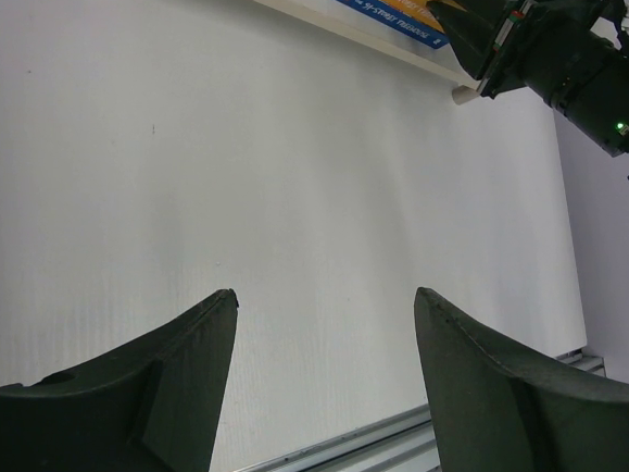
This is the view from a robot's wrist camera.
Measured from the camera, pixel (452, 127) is 0.59 m away.
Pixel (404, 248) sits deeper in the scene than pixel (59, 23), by 0.18 m.
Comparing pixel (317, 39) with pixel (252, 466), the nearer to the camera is pixel (252, 466).
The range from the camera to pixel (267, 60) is 0.41 m.
